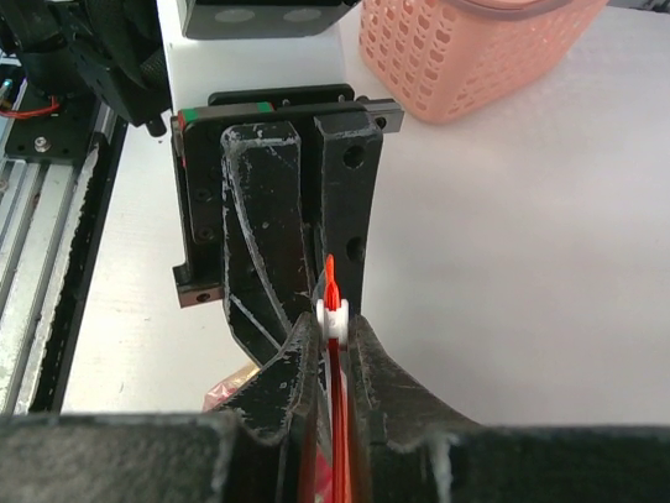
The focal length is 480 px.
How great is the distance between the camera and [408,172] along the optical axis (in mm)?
510

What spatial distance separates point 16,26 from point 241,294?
13.78 inches

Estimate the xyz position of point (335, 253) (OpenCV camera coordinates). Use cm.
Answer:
(0.0, 0.1, 16.6)

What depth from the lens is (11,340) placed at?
38.8 centimetres

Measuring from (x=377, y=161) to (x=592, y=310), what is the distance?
1.299 ft

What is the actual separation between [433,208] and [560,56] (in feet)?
0.806

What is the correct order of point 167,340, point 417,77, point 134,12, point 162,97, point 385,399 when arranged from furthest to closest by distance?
point 417,77
point 167,340
point 162,97
point 134,12
point 385,399

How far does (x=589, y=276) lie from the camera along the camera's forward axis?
0.481 m

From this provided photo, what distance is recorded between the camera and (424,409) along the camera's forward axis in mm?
78

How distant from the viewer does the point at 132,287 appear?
0.421 meters

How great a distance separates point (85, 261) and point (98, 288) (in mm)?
31

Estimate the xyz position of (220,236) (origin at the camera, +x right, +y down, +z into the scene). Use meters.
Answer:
(-0.042, -0.005, 0.178)

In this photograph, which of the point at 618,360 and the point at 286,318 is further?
the point at 618,360

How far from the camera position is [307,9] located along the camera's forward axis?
12.9 centimetres

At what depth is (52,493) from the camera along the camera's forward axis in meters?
0.031

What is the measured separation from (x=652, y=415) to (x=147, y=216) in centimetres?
49.6

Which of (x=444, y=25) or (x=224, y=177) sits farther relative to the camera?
(x=444, y=25)

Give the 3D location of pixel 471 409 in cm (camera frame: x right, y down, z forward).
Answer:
(11.7, 13.6, 40.8)

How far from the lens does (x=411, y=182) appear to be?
0.504 metres

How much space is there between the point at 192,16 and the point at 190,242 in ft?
0.284

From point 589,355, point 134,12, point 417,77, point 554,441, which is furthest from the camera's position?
point 417,77

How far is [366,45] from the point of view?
0.539 m

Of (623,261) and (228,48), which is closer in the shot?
(228,48)
